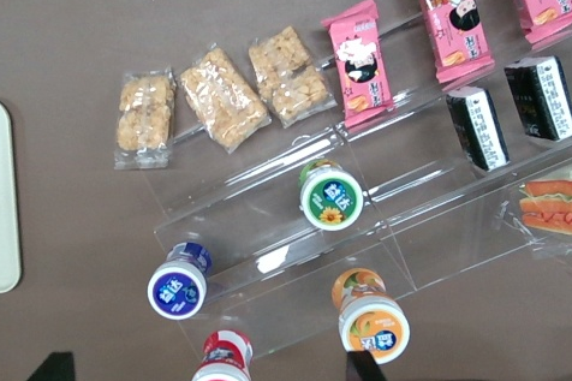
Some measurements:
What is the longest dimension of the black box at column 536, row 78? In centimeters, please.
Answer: 7.8
